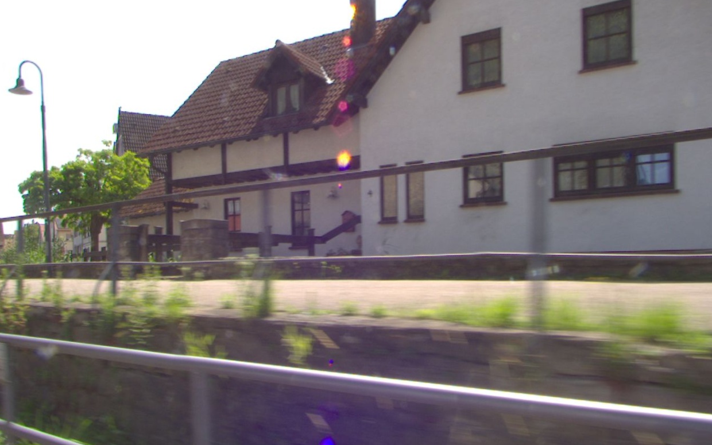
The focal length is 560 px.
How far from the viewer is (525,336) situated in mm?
2961

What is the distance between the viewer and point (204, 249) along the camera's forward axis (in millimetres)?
10700

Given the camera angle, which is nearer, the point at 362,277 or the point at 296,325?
the point at 296,325

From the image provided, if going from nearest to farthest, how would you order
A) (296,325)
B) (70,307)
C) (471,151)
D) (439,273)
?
(296,325)
(70,307)
(439,273)
(471,151)

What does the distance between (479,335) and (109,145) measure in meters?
27.0

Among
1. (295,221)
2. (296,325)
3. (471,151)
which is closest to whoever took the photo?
(296,325)

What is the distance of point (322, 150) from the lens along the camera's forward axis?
1590 cm

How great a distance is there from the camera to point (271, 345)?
148 inches

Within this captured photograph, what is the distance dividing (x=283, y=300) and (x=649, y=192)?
9309 millimetres

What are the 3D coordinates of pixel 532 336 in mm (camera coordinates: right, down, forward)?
(909, 567, 2920)

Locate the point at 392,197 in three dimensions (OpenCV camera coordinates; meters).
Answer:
(1.01, -0.67, 16.03)

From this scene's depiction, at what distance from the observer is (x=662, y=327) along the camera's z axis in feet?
9.48

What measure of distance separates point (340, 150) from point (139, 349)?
454 inches

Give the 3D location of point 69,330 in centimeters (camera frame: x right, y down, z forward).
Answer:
(-277, 100, 526)

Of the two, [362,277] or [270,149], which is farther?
[270,149]

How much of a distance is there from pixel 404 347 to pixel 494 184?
10.6 metres

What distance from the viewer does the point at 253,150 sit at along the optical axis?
56.1 ft

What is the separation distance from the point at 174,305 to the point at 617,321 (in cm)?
335

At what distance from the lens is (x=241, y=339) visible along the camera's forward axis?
395cm

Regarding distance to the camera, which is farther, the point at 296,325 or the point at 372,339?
the point at 296,325

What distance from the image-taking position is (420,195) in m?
14.1

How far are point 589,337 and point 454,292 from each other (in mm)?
3090

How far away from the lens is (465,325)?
11.1 ft
